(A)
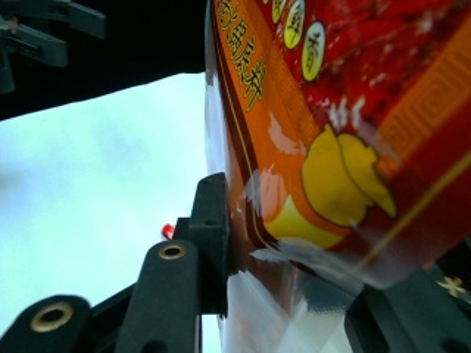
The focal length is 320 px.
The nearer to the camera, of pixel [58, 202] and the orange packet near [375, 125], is the orange packet near [375, 125].
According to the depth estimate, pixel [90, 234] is 15.2 inches from the camera.
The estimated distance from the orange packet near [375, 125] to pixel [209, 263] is 2.2 inches.
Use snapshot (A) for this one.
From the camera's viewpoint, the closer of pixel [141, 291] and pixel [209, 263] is pixel [141, 291].
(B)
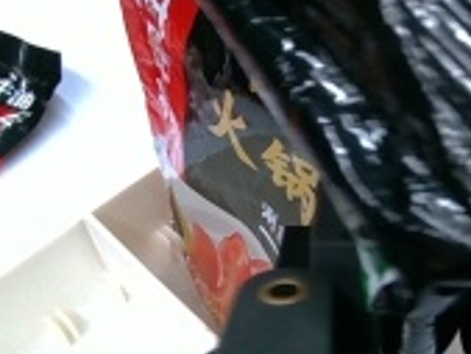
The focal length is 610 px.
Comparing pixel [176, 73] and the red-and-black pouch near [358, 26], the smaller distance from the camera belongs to the red-and-black pouch near [358, 26].
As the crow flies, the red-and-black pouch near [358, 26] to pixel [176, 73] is 4.0 inches.
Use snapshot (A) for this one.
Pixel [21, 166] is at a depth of 18.0 inches.
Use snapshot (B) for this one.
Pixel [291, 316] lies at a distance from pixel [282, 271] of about 0.4 inches.
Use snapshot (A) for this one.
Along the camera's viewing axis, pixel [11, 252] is 14.4 inches out.
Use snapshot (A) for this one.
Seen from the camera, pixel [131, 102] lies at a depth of 22.9 inches.
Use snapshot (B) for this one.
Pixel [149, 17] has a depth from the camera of 6.2 inches.
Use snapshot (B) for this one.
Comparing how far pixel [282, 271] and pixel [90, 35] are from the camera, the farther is pixel [90, 35].
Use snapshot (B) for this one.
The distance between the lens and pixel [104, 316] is 9.9 inches.
